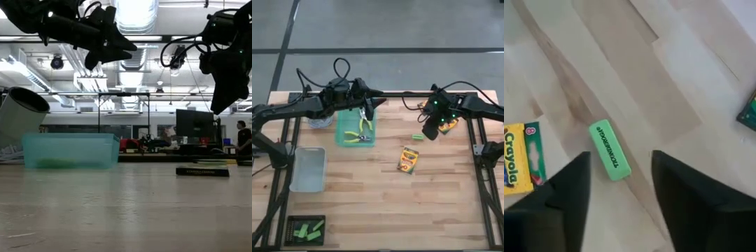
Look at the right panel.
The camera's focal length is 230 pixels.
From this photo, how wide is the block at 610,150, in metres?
About 0.022 metres, judging by the image.

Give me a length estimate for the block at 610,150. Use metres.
Somewhere around 0.061 metres.

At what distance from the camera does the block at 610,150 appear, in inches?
Around 8.7 inches.

